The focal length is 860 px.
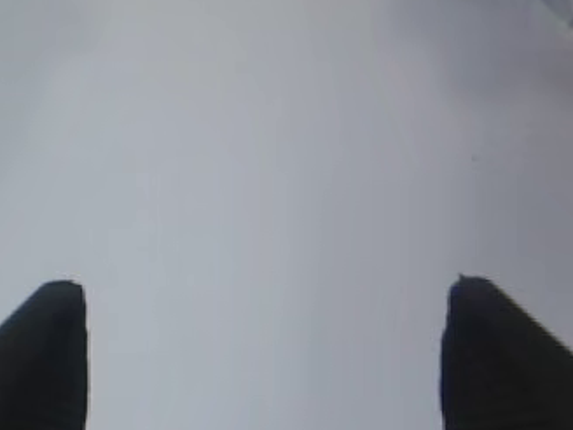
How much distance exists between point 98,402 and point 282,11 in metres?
0.160

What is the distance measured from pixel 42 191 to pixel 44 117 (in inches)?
1.08

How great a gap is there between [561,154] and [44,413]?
262 millimetres

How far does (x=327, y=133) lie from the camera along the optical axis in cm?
32.1

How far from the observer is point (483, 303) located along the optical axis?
0.112 m

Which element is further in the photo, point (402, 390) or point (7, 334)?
point (402, 390)

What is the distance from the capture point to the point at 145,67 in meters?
0.318

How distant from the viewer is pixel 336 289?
32.3cm

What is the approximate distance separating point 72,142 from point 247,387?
111 millimetres

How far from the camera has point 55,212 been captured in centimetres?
32.0

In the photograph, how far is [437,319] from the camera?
0.325m

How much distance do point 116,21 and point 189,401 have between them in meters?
0.143

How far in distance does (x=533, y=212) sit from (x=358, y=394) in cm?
9.3

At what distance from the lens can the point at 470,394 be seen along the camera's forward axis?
110 millimetres

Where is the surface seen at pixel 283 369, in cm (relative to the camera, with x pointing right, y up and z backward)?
(-0.1, -5.6, -32.4)

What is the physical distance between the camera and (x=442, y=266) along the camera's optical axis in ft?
1.063

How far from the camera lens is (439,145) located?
0.323 m

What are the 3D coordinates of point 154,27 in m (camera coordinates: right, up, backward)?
(-0.050, 0.071, -0.318)

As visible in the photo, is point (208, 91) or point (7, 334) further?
point (208, 91)

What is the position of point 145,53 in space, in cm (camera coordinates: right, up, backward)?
(-5.3, 6.1, -31.8)
